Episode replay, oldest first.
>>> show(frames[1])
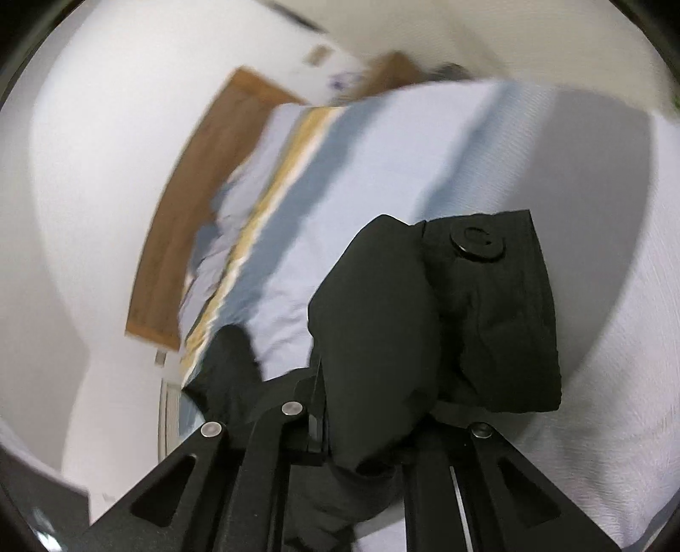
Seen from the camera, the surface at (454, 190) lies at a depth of 28.0 cm.
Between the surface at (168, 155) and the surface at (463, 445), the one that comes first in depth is the surface at (463, 445).
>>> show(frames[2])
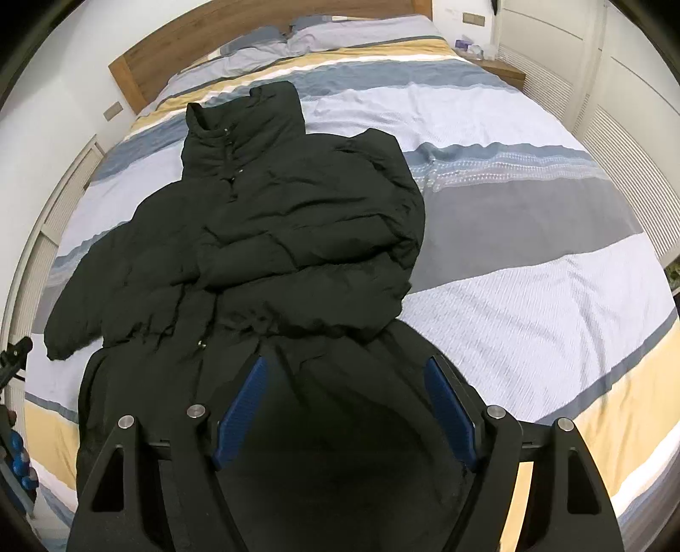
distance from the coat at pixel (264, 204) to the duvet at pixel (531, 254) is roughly 33.6 cm
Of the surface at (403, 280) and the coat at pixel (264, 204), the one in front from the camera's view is the surface at (403, 280).
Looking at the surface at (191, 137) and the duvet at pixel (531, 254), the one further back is the surface at (191, 137).
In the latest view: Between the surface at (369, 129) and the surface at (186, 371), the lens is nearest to the surface at (186, 371).
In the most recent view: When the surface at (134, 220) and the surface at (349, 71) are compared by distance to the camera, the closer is the surface at (134, 220).
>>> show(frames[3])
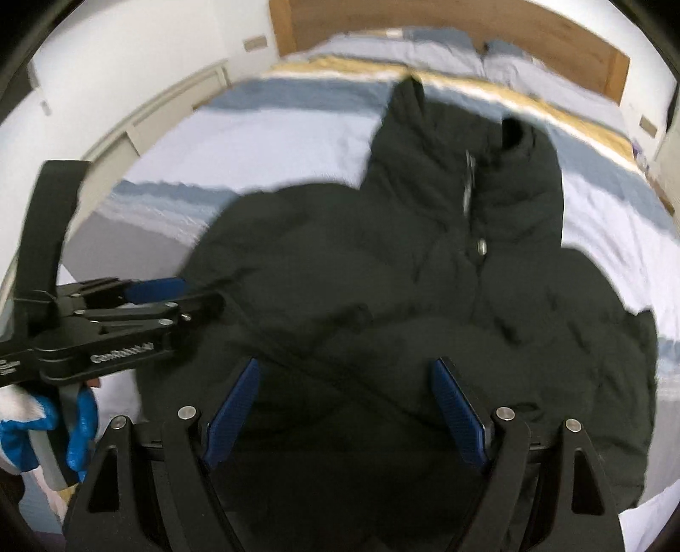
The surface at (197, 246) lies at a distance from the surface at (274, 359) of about 15.4 cm.
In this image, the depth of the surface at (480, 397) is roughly 8.1 cm.
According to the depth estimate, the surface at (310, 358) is 15.2 cm from the camera.
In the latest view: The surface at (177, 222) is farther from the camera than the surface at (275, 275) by 14.5 cm.
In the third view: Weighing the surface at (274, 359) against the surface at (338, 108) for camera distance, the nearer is the surface at (274, 359).
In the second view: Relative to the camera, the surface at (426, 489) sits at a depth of 16.6 cm.
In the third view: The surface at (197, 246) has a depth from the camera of 22.9 cm.
